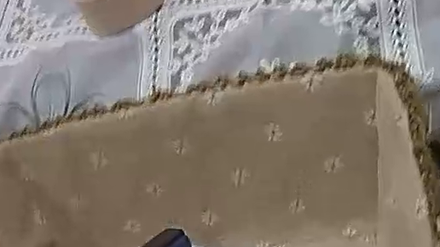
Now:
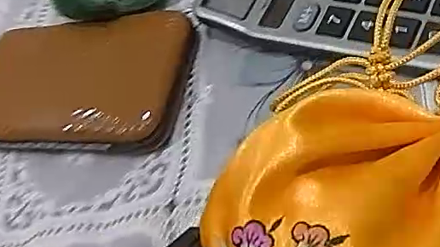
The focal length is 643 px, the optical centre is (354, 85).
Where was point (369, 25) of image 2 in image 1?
out of view
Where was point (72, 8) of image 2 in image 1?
out of view
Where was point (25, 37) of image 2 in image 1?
out of view
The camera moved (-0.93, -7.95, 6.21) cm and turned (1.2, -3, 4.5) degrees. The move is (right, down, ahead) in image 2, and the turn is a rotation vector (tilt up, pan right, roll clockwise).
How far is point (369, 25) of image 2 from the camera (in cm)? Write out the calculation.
Match in image 1: out of view, so can't triangulate
Depth by eye: about 29.5 cm
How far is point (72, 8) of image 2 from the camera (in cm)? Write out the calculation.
Match in image 1: out of view, so can't triangulate
Depth by eye: about 33.1 cm
